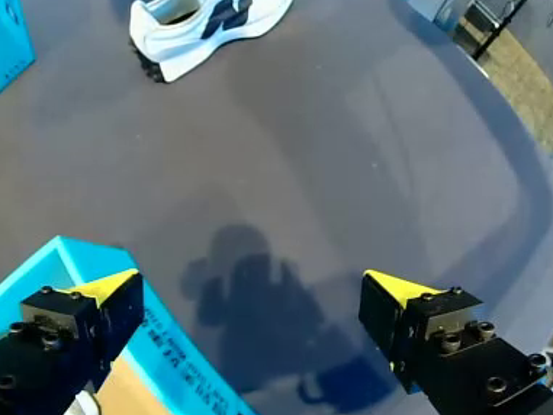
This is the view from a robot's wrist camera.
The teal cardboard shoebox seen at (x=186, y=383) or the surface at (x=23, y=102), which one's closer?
The teal cardboard shoebox seen at (x=186, y=383) is in front.
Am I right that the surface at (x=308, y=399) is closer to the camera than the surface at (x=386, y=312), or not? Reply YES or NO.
NO
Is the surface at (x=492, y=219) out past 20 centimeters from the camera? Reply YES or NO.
YES
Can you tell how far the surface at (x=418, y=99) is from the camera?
Approximately 41.6 centimeters.
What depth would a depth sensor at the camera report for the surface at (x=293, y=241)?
Estimated at 36.5 centimeters.
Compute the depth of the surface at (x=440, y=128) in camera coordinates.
It's roughly 40.9 centimeters from the lens.
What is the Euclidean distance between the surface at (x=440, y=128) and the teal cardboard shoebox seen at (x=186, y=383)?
46.1 centimeters
